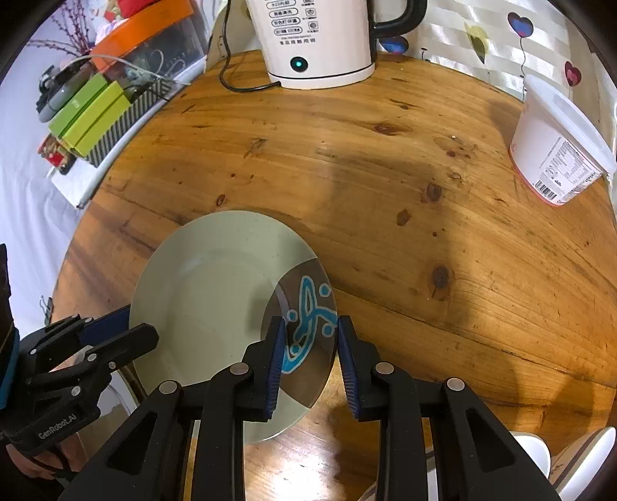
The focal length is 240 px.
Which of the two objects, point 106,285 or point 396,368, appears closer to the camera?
point 396,368

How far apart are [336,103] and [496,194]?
0.179m

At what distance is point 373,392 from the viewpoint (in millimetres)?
69

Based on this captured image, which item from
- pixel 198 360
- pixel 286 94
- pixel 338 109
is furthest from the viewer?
pixel 286 94

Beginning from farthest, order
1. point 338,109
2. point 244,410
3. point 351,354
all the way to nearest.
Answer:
point 338,109 > point 351,354 > point 244,410

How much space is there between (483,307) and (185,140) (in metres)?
0.333

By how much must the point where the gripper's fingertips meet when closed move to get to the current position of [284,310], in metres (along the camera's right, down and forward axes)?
(-0.014, -0.009, 0.000)

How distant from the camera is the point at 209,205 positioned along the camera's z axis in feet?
0.603

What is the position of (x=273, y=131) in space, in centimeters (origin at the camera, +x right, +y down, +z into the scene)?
(-3.3, -12.7, 20.4)

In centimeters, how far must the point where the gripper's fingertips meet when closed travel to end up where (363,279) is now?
4.4

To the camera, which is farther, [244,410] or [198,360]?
[198,360]

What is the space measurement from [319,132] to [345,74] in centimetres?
10.3

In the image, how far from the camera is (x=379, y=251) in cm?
14.7

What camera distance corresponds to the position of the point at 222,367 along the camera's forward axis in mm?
133

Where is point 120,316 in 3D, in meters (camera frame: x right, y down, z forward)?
(-0.143, 0.042, 0.135)

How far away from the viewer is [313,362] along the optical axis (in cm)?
11.5

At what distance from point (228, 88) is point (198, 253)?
0.250 metres

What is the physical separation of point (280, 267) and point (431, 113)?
222mm

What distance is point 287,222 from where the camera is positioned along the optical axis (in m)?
0.165

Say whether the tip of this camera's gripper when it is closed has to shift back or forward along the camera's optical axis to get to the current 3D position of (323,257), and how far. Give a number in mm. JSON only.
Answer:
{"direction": "forward", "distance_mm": 22}

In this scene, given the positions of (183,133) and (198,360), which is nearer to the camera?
(198,360)

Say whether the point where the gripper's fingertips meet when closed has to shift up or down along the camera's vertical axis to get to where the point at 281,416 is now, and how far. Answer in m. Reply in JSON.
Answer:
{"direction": "down", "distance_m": 0.045}

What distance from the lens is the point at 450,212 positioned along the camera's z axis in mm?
148

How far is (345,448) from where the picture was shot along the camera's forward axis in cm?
10.8

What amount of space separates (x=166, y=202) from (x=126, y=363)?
0.506 feet

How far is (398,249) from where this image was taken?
0.478ft

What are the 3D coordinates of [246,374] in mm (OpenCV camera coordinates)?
(-21, 39, 74)
